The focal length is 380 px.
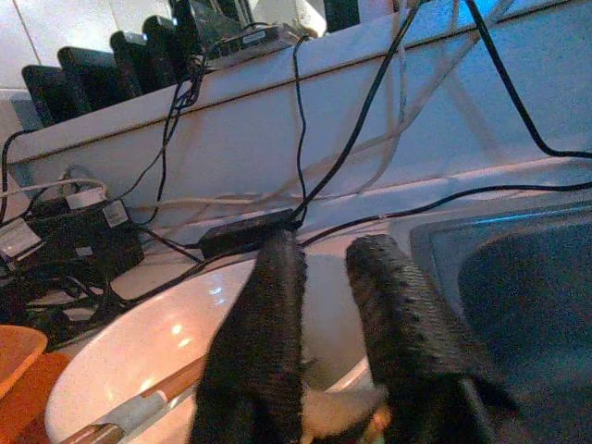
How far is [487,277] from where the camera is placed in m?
0.350

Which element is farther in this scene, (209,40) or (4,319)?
(209,40)

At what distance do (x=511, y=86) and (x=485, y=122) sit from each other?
80mm

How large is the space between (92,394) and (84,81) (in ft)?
1.818

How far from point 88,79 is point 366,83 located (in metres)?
0.445

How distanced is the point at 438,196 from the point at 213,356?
17.34 inches

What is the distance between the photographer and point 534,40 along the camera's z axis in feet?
1.244

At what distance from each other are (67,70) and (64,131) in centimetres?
9.4

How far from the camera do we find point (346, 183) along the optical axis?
19.24 inches

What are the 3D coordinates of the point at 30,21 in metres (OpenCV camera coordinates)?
(-0.503, -0.374, 0.696)

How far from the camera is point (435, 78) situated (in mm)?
410

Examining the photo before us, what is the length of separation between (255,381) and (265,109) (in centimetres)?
45.0

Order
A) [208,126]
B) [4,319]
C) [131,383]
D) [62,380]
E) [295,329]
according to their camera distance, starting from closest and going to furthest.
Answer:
1. [295,329]
2. [62,380]
3. [131,383]
4. [4,319]
5. [208,126]

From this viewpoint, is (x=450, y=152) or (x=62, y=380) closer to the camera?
(x=62, y=380)

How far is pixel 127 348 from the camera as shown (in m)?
0.213

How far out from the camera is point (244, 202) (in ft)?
1.731

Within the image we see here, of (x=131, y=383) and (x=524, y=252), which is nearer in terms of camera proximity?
(x=131, y=383)

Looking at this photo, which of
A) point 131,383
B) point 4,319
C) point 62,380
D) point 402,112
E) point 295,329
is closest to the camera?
point 295,329

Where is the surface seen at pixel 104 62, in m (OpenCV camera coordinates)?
(-0.321, -0.263, 0.614)

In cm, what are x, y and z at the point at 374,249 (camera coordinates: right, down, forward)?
(1.8, 0.7, 8.9)

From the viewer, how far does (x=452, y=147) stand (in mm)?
440

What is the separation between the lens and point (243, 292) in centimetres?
7.4

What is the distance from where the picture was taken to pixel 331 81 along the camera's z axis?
1.444ft
